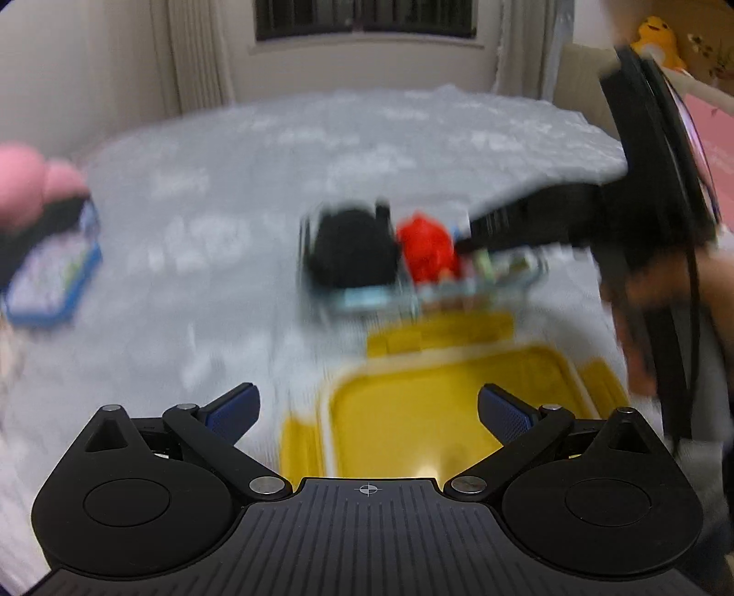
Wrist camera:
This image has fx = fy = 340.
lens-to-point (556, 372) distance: 22 centimetres
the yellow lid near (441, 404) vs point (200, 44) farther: Point (200, 44)
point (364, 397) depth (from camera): 22 centimetres
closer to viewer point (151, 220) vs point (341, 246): Point (341, 246)
